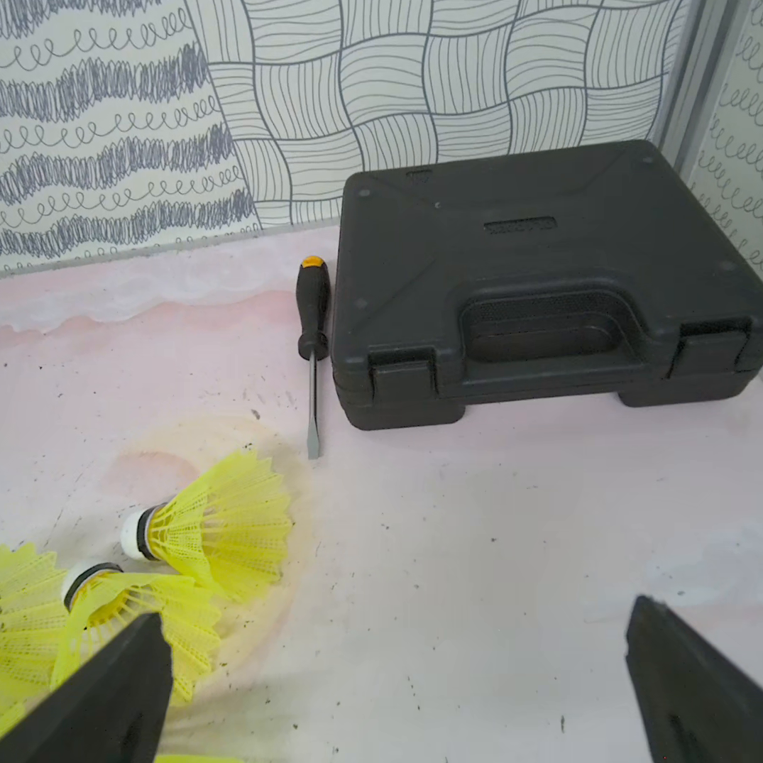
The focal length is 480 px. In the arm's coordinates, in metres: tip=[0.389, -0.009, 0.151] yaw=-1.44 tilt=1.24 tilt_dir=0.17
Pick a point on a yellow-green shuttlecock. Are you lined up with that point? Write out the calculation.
Yellow-green shuttlecock: at (214, 534)
Going straight down, the gripper lands at: (428, 751)
Offset right in the image ≈ -0.087 m
Offset up in the image ≈ 0.063 m
Image right, in the arm's axes = (cos(yaw), sin(yaw)) = (cos(-1.44), sin(-1.44)) = (0.130, -0.991)
Image up, in the arm's axes = (-sin(yaw), cos(yaw)) = (0.991, 0.130)
Move = offset right × image right + offset up × image up = -0.087 × (0.130, -0.991) + 0.063 × (0.991, 0.130) = (0.051, 0.094) m
Goal = tip + move = (0.389, -0.009) + (0.051, 0.094) = (0.440, 0.085) m
Distance to move = √(0.051² + 0.094²) = 0.107 m
Lined up (within 0.02 m)? 0.107 ≥ 0.02, so no
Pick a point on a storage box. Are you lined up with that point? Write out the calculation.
Storage box: at (546, 273)
Going straight down, the gripper lands at: (428, 751)
Offset right in the image ≈ 0.076 m
Offset up in the image ≈ 0.190 m
Image right, in the arm's axes = (cos(yaw), sin(yaw)) = (cos(-1.44), sin(-1.44)) = (0.130, -0.991)
Image up, in the arm's axes = (-sin(yaw), cos(yaw)) = (0.991, 0.130)
Move = offset right × image right + offset up × image up = 0.076 × (0.130, -0.991) + 0.190 × (0.991, 0.130) = (0.198, -0.051) m
Goal = tip + move = (0.389, -0.009) + (0.198, -0.051) = (0.587, -0.060) m
Distance to move = √(0.198² + (-0.051)²) = 0.204 m
Lined up (within 0.02 m)? 0.204 ≥ 0.02, so no
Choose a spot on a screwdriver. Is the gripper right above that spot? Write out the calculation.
Screwdriver: at (314, 285)
Going straight down, the gripper lands at: (428, 751)
Offset right in the image ≈ -0.071 m
Offset up in the image ≈ 0.247 m
Image right, in the arm's axes = (cos(yaw), sin(yaw)) = (cos(-1.44), sin(-1.44)) = (0.130, -0.991)
Image up, in the arm's axes = (-sin(yaw), cos(yaw)) = (0.991, 0.130)
Move = offset right × image right + offset up × image up = -0.071 × (0.130, -0.991) + 0.247 × (0.991, 0.130) = (0.236, 0.102) m
Goal = tip + move = (0.389, -0.009) + (0.236, 0.102) = (0.625, 0.093) m
Distance to move = √(0.236² + 0.102²) = 0.257 m
Lined up (within 0.02 m)? 0.257 ≥ 0.02, so no
